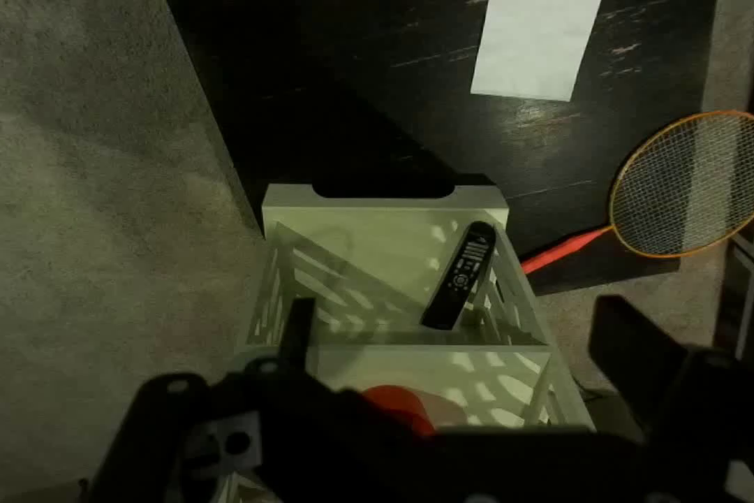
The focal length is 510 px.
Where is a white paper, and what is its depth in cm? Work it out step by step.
Position in the image: (535, 37)
Edge pixels: (480, 42), (584, 51)
Apparent size = sqrt((584 - 480)^2 + (51 - 42)^2) = 104 px
Actual size ≈ 16.6 cm
Distance = focal length * actual size / apparent size = 510 * 16.6 / 104 = 81.4 cm
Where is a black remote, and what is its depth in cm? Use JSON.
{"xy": [470, 260], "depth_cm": 88.2}
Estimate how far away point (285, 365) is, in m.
0.118
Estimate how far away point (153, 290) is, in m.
1.634
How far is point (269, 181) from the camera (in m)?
0.940
